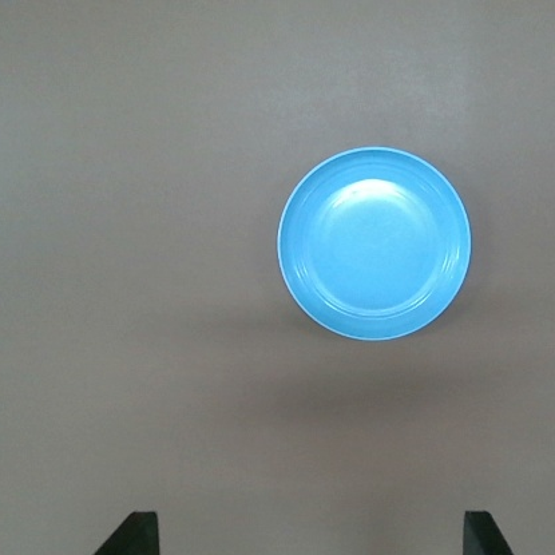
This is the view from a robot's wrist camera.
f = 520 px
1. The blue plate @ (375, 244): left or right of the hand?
right
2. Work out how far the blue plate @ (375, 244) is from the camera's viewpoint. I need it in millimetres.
547
